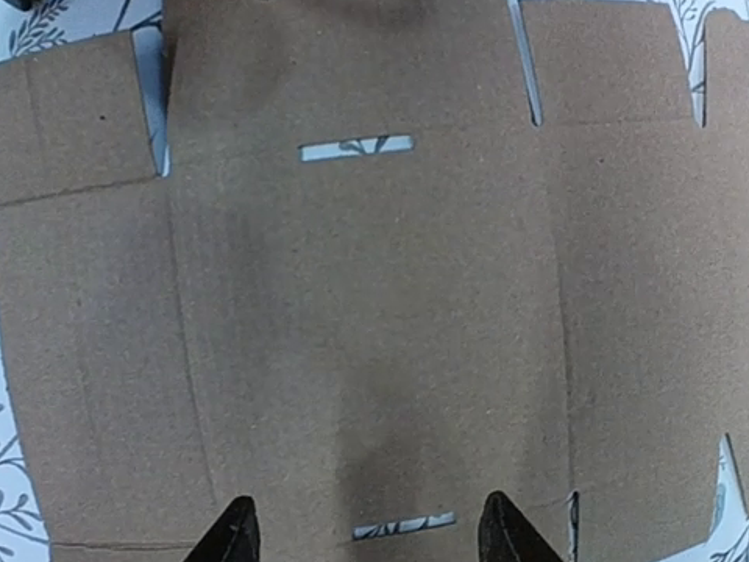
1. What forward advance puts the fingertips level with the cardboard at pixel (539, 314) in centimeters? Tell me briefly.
5.8 centimetres from the fingertips.
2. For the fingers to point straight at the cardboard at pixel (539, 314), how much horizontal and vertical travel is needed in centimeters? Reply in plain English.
4.8 centimetres to the right and 1.0 centimetres up, then it's aligned.
